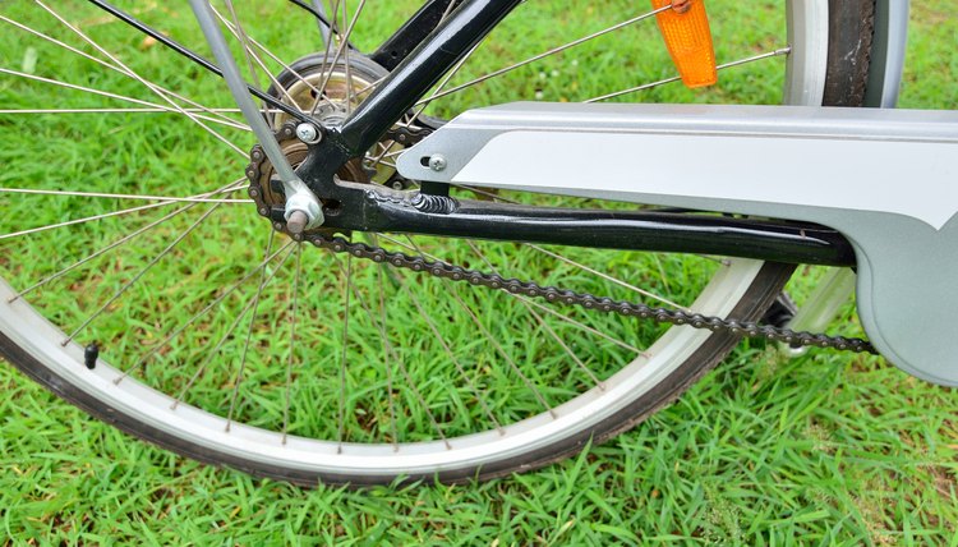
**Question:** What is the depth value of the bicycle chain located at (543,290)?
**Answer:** The bicycle chain located at (543,290) sits about 27.5 in away.

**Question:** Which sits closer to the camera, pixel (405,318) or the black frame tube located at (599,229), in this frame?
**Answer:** The closer one is the black frame tube located at (599,229).

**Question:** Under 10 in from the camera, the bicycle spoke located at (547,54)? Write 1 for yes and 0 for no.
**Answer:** 0

